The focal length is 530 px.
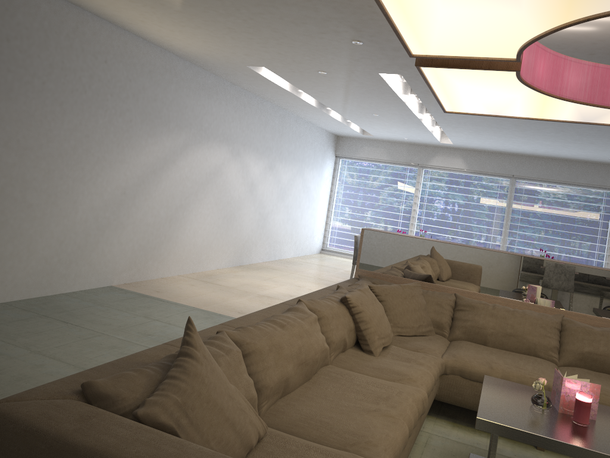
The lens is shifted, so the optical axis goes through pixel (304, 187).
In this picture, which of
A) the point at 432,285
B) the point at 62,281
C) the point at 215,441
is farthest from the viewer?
the point at 62,281

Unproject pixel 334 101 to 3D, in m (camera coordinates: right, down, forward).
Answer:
(0.40, -1.17, 7.12)

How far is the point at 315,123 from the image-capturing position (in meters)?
9.63

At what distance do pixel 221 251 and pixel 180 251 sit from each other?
982 mm

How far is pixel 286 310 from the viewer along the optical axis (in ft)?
8.47

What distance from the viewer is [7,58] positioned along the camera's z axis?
3952mm

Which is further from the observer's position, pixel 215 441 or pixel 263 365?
pixel 263 365

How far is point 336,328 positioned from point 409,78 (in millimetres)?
3212

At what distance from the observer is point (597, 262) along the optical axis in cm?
939

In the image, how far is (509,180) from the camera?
394 inches

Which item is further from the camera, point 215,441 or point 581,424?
point 581,424

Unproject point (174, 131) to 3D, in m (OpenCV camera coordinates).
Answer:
(-1.48, -0.63, 5.94)

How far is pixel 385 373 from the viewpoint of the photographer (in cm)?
263

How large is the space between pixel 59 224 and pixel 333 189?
715 centimetres

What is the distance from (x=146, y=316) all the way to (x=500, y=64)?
3414mm

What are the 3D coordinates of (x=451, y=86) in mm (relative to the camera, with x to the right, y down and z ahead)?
(794, -544, 2848)

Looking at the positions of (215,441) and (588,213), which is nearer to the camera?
(215,441)

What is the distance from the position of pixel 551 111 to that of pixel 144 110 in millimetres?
3907

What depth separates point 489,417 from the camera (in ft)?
7.18

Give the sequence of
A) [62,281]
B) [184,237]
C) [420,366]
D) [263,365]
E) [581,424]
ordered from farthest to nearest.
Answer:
1. [184,237]
2. [62,281]
3. [420,366]
4. [581,424]
5. [263,365]

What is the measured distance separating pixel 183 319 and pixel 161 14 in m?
2.56

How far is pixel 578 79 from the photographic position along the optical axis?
9.01ft

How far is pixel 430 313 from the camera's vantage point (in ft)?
11.9
